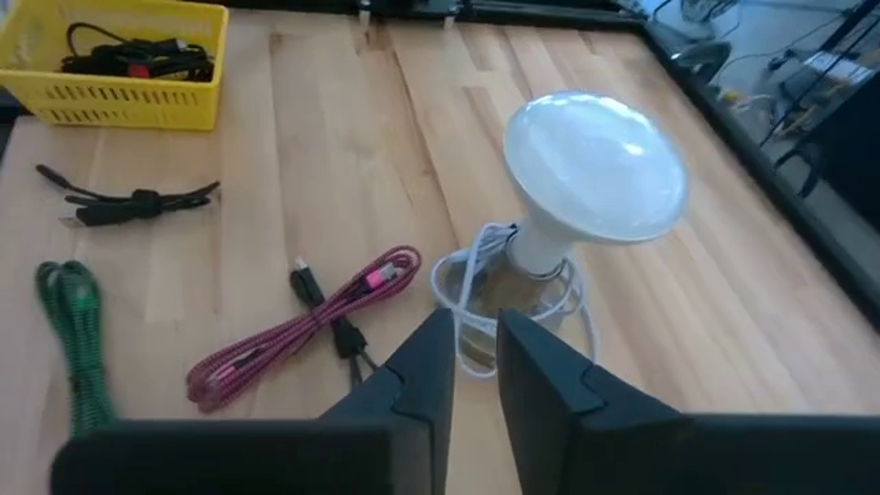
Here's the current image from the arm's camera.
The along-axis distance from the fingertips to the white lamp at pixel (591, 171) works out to 4 inches.
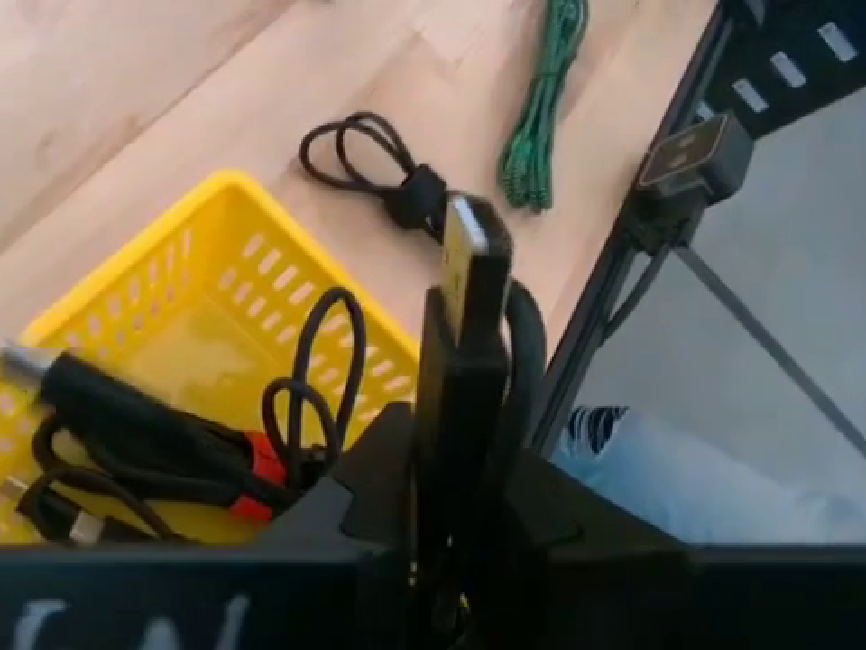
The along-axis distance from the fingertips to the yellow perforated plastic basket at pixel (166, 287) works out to 3 inches.
